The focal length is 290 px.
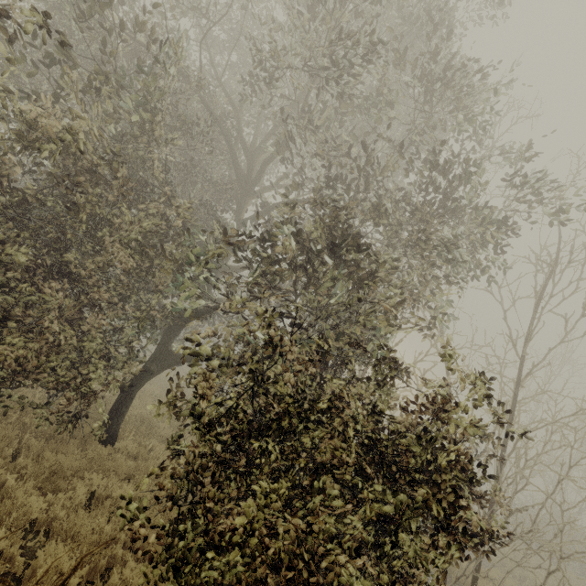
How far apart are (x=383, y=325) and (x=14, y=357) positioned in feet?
19.0

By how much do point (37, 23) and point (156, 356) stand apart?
700cm

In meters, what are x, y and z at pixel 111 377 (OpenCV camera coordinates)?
(-3.95, 1.84, 6.38)

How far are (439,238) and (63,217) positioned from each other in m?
6.88

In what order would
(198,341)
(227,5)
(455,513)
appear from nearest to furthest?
(455,513) < (198,341) < (227,5)

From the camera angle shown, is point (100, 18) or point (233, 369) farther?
point (100, 18)

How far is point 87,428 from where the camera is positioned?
23.1ft

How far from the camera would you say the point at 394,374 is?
351cm

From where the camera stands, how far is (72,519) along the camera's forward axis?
15.1 feet

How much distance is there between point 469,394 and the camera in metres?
2.51

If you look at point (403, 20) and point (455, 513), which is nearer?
point (455, 513)

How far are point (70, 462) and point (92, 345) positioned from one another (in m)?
2.23

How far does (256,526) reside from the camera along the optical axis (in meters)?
2.18

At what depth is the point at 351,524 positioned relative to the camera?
2.76m

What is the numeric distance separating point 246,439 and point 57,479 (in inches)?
199

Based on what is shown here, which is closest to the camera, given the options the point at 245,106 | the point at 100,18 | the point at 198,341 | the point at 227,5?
the point at 198,341

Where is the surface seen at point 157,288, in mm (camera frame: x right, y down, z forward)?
(-3118, -94, 6719)

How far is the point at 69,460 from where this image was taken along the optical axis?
5535mm

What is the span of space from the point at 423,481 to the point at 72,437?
8297mm

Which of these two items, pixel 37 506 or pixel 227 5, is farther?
pixel 227 5

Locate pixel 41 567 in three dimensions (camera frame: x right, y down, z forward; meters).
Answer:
(-3.20, 3.50, 3.73)

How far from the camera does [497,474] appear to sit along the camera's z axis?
21.1 feet

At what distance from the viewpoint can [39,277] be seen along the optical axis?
18.7 ft
